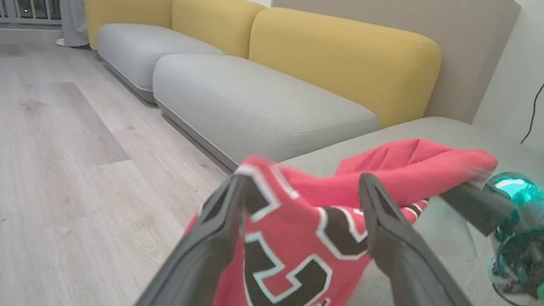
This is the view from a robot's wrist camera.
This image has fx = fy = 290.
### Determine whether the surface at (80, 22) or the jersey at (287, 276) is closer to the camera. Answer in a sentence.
Measured from the camera, the closer of the surface at (80, 22) and the jersey at (287, 276) is the jersey at (287, 276).

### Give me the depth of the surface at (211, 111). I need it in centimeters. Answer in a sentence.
From the lens, the surface at (211, 111) is about 123.2cm away.

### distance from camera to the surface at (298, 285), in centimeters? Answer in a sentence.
The estimated depth of the surface at (298, 285) from the camera is 13.4cm.

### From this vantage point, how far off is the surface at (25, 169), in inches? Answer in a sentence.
The surface at (25, 169) appears at a camera distance of 45.3in.

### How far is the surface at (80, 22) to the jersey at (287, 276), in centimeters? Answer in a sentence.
The jersey at (287, 276) lies at a distance from the surface at (80, 22) of about 351.8cm.

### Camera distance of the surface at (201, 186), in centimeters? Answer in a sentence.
From where the picture was taken, the surface at (201, 186) is about 117.8cm away.

